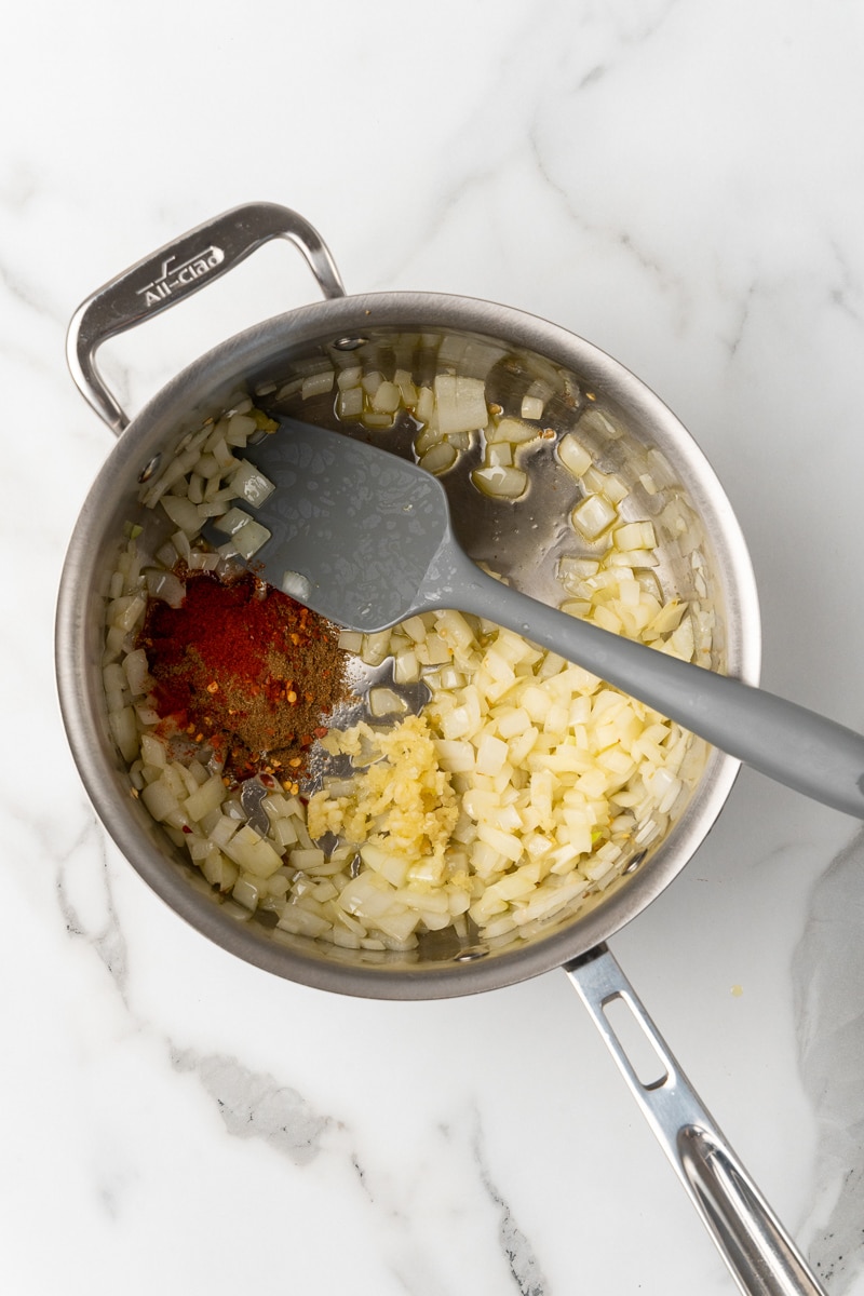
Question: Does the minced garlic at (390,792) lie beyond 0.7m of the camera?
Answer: no

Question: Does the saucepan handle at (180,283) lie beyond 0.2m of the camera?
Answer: yes

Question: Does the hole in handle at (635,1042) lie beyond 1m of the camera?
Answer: no

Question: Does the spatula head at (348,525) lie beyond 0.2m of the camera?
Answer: yes

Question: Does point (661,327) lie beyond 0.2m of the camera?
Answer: yes

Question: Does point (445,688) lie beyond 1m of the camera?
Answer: no

